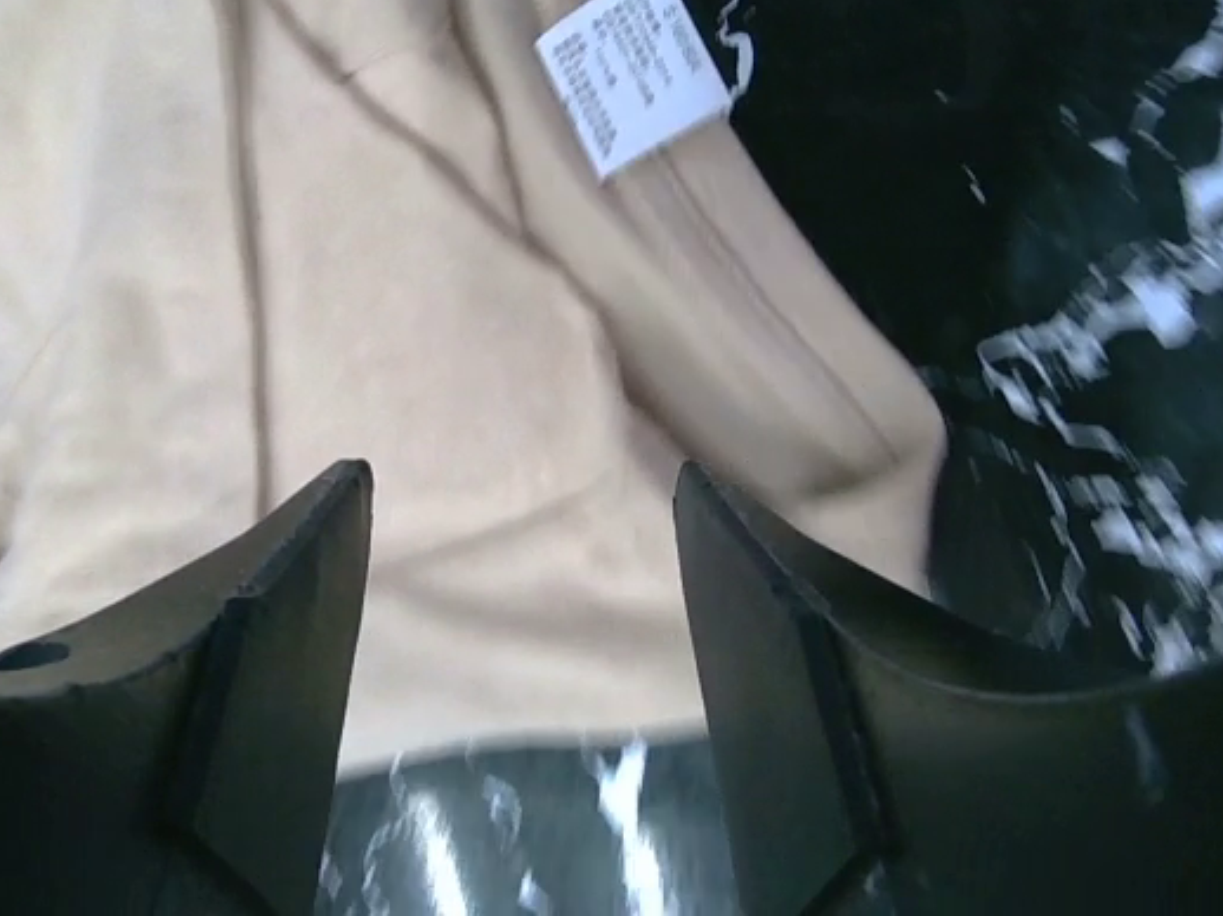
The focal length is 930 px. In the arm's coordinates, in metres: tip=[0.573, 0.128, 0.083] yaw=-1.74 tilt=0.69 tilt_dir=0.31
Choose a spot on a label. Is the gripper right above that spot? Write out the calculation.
Label: pixel (633, 76)
Going straight down, the gripper lands at: (617, 380)
Error right in the image: about 0.002 m
Error up in the image: about 0.063 m
Image right, in the arm's axes = (cos(yaw), sin(yaw)) = (cos(-1.74), sin(-1.74)) = (-0.168, -0.986)
Image up, in the arm's axes = (-sin(yaw), cos(yaw)) = (0.986, -0.168)
Move = error right * image right + error up * image up = 0.002 * (-0.168, -0.986) + 0.063 * (0.986, -0.168) = (0.062, -0.013) m
Target = tip + move = (0.573, 0.128) + (0.062, -0.013) = (0.635, 0.115) m
Length of the move = sqrt(0.062^2 + (-0.013)^2) = 0.063 m
Lined up (within 0.02 m)? 0.063 >= 0.02, so no
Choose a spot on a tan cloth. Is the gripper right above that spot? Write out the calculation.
Tan cloth: pixel (230, 208)
Going straight down, the gripper lands at: (617, 380)
Error right in the image: about -0.096 m
Error up in the image: about 0.034 m
Image right, in the arm's axes = (cos(yaw), sin(yaw)) = (cos(-1.74), sin(-1.74)) = (-0.168, -0.986)
Image up, in the arm's axes = (-sin(yaw), cos(yaw)) = (0.986, -0.168)
Move = error right * image right + error up * image up = -0.096 * (-0.168, -0.986) + 0.034 * (0.986, -0.168) = (0.050, 0.089) m
Target = tip + move = (0.573, 0.128) + (0.050, 0.089) = (0.623, 0.217) m
Length of the move = sqrt(0.050^2 + 0.089^2) = 0.102 m
Lined up (within 0.02 m)? 0.102 >= 0.02, so no
